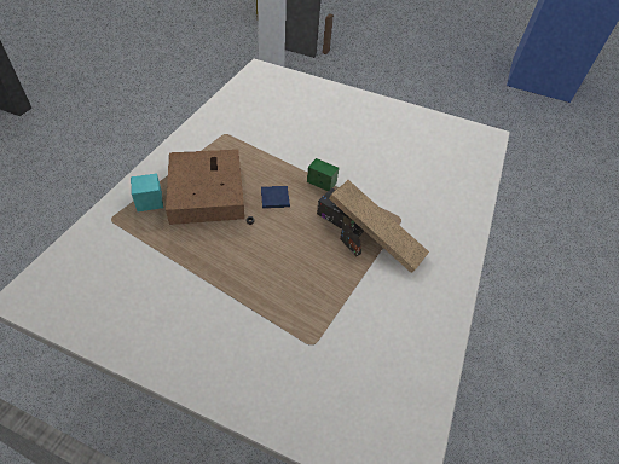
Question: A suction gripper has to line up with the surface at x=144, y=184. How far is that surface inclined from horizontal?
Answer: 0°.

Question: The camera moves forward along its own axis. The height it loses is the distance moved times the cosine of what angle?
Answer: 41°.

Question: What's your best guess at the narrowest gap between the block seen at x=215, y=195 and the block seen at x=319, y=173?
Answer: 15.3cm.

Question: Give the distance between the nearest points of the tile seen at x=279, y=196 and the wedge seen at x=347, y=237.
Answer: 13.9cm.

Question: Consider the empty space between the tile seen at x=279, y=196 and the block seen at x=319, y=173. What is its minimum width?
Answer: 5.1cm.

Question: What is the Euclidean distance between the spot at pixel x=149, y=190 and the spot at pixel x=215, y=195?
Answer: 13.5cm.

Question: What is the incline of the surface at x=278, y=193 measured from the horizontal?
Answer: 0°.

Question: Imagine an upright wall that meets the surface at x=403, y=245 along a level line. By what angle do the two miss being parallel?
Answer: 72°.

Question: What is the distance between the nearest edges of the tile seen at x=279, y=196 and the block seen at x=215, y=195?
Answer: 4.1cm.

